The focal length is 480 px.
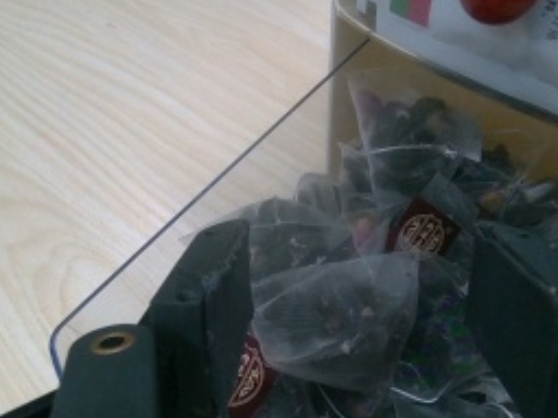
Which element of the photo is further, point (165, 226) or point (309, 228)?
point (165, 226)

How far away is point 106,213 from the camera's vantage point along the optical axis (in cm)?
24.6

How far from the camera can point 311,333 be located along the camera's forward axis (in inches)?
4.91

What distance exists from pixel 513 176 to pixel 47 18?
366mm

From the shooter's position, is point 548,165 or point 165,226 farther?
point 165,226

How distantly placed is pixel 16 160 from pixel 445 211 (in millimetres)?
235

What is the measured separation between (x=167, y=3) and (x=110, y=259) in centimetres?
25.3

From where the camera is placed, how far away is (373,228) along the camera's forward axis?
0.151 m

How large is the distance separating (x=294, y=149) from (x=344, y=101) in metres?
0.041

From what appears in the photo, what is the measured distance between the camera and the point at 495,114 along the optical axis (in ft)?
0.506

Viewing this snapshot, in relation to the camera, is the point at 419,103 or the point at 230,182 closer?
the point at 419,103

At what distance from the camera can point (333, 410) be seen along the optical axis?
0.127m

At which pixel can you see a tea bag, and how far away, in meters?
[335, 320], 0.127 meters

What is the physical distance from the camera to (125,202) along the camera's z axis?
0.819 ft

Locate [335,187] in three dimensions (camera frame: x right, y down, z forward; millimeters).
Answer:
(21, -8, 171)

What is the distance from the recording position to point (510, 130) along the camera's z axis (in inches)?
6.14

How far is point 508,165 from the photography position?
16.4cm

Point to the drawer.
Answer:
(182, 244)

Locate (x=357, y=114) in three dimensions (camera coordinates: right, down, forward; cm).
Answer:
(3.0, -3.5, 17.6)
